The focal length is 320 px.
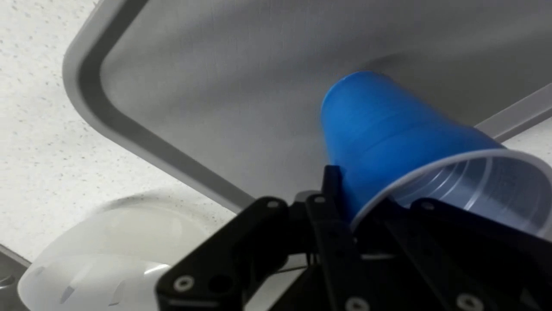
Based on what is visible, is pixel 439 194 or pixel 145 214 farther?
pixel 145 214

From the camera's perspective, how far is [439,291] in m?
0.07

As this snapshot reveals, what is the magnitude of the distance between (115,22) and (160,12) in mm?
31

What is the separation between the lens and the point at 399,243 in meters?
0.09

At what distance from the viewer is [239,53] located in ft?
0.78

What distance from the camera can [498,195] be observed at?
0.14 m

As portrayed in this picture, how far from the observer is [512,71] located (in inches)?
9.82

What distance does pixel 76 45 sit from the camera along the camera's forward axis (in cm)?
21.9

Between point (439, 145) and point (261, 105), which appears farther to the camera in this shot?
point (261, 105)

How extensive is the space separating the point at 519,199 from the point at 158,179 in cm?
29.4

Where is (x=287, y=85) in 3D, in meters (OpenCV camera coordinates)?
(0.008, -0.056, 0.254)

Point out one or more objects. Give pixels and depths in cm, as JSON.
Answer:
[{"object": "blue cup", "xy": [384, 125], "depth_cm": 13.8}]

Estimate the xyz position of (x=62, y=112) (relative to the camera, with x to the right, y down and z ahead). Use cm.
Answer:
(-18.2, -3.7, 26.8)

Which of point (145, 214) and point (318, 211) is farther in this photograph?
point (145, 214)

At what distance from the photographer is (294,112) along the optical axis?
0.887 ft

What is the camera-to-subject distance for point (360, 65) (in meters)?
0.24

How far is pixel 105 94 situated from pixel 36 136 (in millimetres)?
92

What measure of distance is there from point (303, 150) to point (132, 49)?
16.4cm
